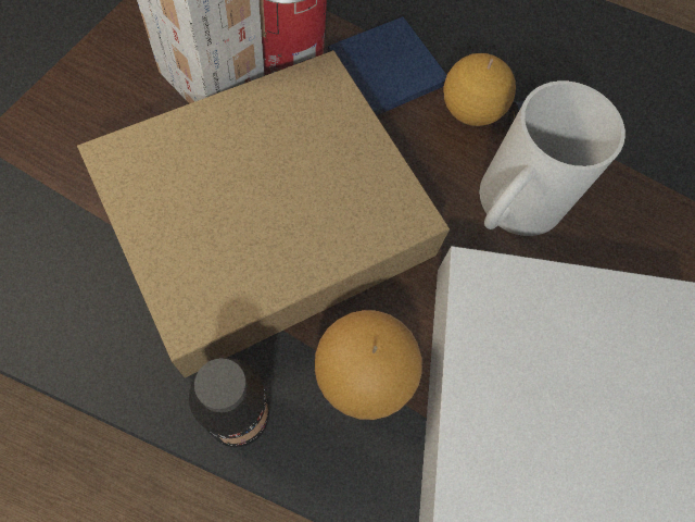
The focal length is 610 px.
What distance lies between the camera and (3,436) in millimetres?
1046

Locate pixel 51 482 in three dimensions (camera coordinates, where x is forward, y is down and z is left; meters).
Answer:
(1.024, 0.370, 0.496)

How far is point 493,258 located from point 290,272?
6.32 inches

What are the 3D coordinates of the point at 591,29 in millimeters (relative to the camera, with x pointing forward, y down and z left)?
(658, -249, -263)

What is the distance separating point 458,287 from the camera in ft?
1.547

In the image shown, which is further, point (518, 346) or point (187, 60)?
point (187, 60)

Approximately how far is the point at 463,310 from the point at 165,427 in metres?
0.244

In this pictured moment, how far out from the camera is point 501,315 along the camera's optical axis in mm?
465

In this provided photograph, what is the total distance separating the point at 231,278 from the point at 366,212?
11.8 centimetres

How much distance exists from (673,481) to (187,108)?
1.534 feet

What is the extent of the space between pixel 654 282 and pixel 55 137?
531 millimetres

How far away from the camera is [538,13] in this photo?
662mm

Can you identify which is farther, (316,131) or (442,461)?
(316,131)

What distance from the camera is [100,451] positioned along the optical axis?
1.048 meters

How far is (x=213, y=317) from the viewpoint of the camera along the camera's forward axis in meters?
0.445

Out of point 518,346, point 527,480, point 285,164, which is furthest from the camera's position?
point 285,164

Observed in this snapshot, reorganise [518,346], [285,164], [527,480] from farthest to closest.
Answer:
[285,164]
[518,346]
[527,480]

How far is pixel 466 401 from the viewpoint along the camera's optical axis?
0.438 meters

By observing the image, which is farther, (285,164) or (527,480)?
(285,164)

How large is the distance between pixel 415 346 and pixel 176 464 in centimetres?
75.2

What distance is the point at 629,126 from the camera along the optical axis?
2.006ft

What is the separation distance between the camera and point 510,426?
0.433 m

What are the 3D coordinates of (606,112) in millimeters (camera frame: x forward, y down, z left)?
(481, -117, -204)
